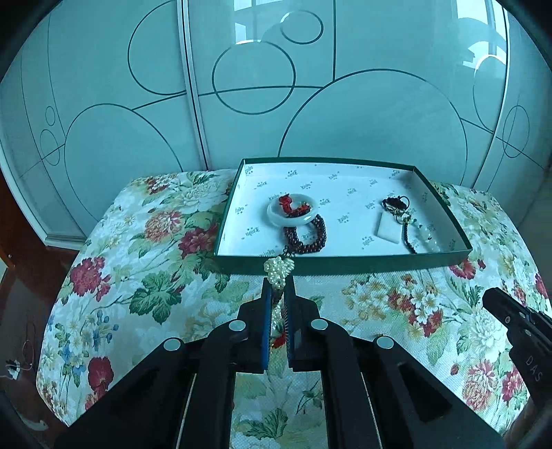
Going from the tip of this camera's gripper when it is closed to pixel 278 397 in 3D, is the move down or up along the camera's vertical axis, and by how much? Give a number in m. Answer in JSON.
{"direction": "down", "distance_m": 0.106}

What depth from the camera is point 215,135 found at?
0.384 metres

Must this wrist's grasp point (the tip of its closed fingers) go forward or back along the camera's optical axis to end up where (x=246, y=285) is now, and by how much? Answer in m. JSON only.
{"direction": "forward", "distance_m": 0.089}

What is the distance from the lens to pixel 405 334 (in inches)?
6.66

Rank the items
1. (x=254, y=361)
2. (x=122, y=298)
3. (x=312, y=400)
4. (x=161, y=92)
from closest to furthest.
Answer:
1. (x=254, y=361)
2. (x=312, y=400)
3. (x=122, y=298)
4. (x=161, y=92)

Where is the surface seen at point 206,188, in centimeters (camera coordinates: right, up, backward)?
(-12.6, 7.4, -35.2)

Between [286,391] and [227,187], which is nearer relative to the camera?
[286,391]

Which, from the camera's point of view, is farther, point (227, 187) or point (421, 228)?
point (227, 187)

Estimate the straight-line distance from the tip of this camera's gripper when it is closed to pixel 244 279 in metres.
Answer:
0.103

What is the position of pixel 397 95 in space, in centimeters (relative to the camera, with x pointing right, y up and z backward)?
(22.5, 25.8, -29.4)

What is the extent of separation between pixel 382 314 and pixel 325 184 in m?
0.227

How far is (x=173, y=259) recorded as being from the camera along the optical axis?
24.4 cm

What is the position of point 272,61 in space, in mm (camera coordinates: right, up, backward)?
(-11, 290, -277)

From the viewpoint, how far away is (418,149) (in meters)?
0.367

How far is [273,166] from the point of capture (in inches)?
13.96

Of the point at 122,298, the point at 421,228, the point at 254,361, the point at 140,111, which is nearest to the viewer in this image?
the point at 254,361

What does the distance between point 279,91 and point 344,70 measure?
124 mm

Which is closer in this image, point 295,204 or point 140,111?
point 295,204

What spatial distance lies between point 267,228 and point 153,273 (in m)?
0.161

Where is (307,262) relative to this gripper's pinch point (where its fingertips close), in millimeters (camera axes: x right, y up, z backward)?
(28, 4, -75)

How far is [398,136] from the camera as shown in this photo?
35.4cm

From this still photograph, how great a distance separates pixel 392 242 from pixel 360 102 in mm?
262

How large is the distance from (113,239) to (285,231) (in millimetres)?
282

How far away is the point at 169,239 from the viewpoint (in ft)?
0.887

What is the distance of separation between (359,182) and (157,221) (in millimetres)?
346

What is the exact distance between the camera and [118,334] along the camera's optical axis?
0.557 feet

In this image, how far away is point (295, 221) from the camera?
261 millimetres
